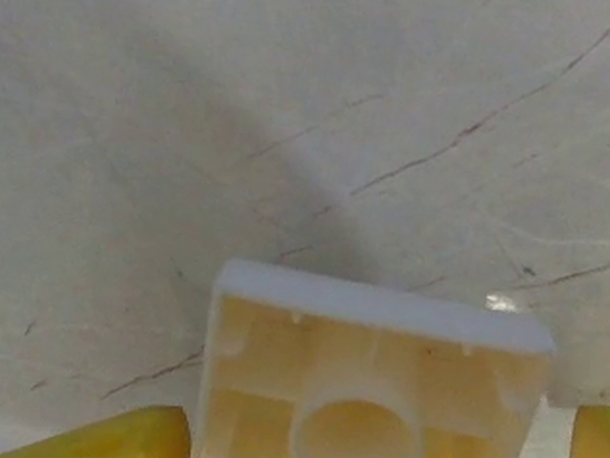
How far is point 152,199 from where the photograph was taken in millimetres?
93

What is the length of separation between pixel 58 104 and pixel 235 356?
0.036 metres

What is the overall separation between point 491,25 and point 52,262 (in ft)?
0.200

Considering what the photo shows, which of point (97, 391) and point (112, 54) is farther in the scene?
point (97, 391)

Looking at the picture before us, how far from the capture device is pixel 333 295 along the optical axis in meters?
0.073

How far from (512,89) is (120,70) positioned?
0.044 metres

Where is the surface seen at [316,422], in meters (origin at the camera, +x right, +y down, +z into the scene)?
(0.001, 0.019, 0.076)

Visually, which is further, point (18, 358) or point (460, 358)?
point (18, 358)

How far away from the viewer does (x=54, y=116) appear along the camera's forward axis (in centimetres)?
8.9

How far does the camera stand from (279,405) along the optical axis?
0.259ft

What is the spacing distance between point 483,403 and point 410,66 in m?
0.036

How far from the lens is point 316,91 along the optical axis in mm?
84

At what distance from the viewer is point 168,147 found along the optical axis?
89 millimetres

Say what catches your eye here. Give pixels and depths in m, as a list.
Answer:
- cream brick (368,439): 0.076 m

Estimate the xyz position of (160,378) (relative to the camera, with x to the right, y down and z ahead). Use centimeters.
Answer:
(-1.9, 2.0, 10.5)

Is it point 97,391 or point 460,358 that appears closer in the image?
point 460,358

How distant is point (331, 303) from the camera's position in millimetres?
71

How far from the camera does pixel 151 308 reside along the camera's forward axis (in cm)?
10.0
